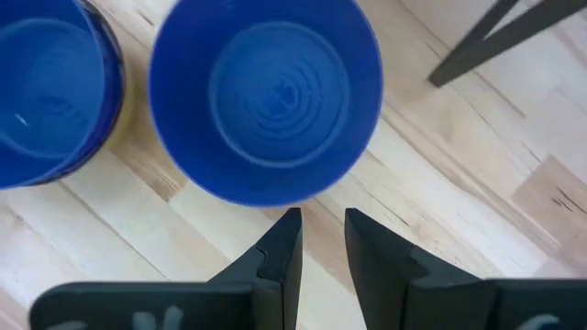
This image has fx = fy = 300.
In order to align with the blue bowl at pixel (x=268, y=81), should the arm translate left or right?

Left.

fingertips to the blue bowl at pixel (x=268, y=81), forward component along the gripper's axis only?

0.099 meters.

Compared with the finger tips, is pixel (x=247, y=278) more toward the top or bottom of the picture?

Bottom.

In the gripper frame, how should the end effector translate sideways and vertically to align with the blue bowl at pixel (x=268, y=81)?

Left by 0.028 meters / up by 0.040 meters.

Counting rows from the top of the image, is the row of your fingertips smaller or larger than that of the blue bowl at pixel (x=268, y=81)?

Larger.

